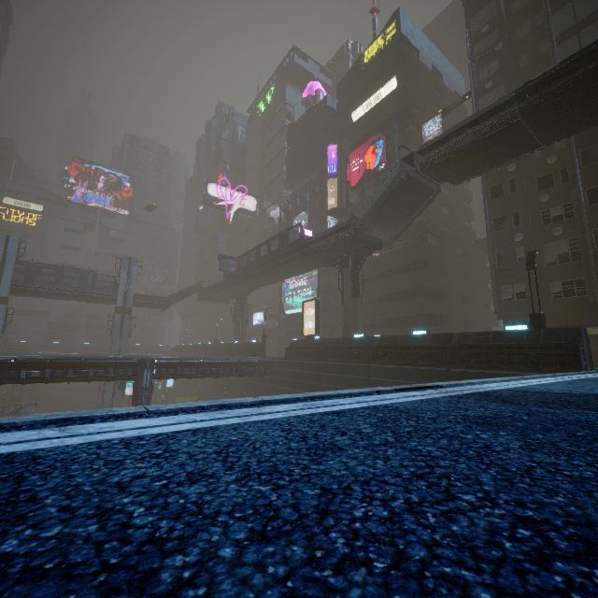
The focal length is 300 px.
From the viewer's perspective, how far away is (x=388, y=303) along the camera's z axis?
34.7 metres

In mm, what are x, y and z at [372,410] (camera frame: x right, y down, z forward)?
(761, 1158, 3102)

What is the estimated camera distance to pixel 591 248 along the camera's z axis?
67.1 feet

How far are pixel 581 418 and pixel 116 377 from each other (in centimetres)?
2870

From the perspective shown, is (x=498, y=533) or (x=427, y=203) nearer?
(x=498, y=533)

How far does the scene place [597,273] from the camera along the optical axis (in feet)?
65.8

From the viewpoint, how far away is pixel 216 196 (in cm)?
7038

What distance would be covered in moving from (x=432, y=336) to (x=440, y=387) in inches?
594

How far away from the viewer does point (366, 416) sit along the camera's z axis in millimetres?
2816

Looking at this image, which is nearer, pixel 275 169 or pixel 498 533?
pixel 498 533

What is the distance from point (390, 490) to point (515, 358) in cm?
1776

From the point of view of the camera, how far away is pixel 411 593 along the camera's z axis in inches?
28.7

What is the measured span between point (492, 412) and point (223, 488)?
2998mm

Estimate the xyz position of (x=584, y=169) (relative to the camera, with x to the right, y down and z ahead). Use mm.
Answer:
(20287, -9197, 21250)

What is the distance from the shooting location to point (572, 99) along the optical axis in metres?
15.9

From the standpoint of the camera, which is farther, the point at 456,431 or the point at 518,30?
the point at 518,30

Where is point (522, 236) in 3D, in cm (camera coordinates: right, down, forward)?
(1778, -494, 2375)

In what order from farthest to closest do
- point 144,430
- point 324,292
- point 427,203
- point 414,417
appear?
point 324,292 > point 427,203 > point 414,417 > point 144,430

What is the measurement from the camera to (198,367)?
29047 mm

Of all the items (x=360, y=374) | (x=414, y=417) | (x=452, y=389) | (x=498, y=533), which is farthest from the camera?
(x=360, y=374)

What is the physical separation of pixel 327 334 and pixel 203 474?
143 feet

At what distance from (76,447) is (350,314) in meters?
28.4

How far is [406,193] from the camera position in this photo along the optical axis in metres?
24.7
